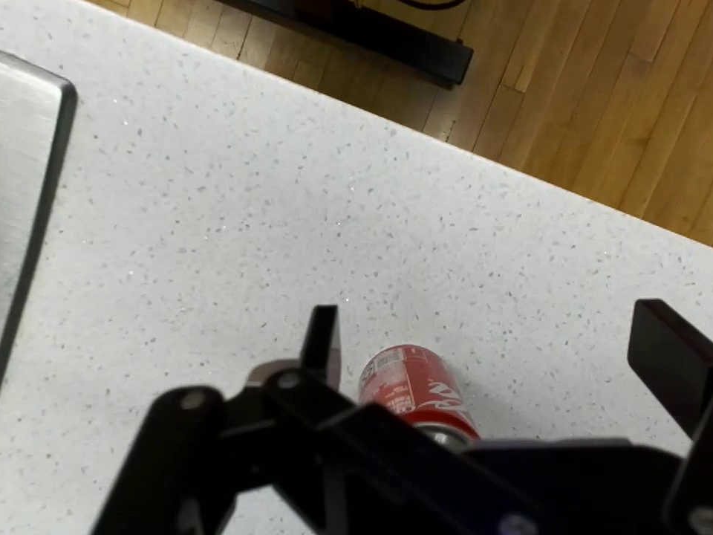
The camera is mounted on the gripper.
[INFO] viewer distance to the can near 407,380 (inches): 11
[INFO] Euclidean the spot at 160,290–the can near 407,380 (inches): 6
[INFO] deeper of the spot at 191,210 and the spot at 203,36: spot at 203,36
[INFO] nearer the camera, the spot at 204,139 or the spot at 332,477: spot at 332,477
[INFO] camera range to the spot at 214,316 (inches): 13
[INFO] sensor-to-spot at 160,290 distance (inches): 13
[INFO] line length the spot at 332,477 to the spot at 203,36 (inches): 48
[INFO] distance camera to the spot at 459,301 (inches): 13
